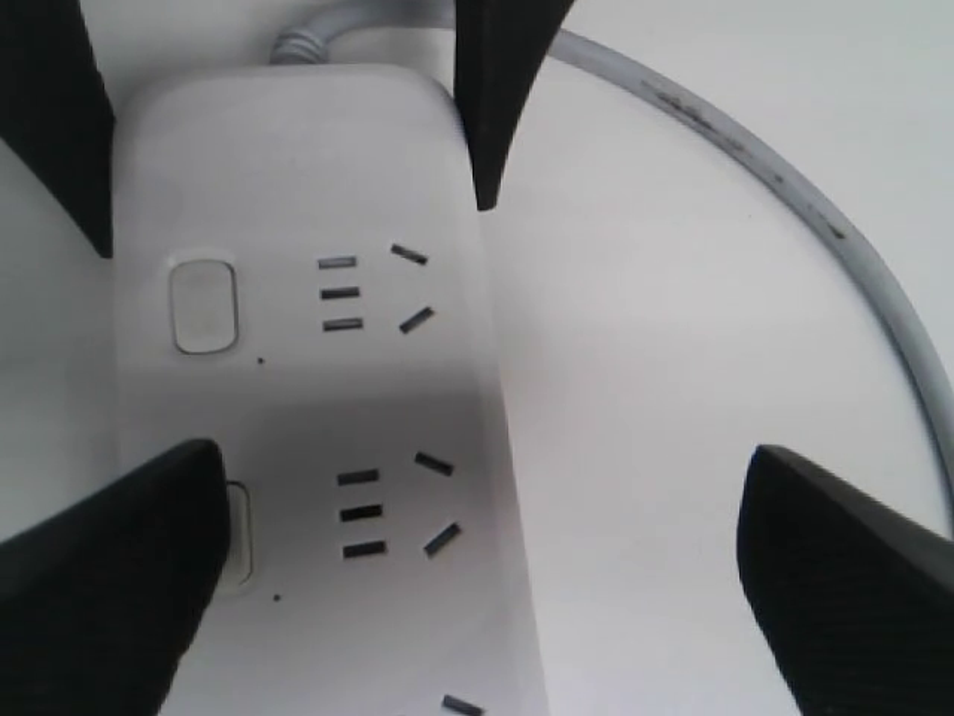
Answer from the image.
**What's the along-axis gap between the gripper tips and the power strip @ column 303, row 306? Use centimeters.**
Approximately 3.0 centimeters.

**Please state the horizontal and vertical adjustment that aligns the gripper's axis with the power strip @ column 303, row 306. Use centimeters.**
Left by 3.3 centimeters; up by 2.9 centimeters.

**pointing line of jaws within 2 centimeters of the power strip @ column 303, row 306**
No.

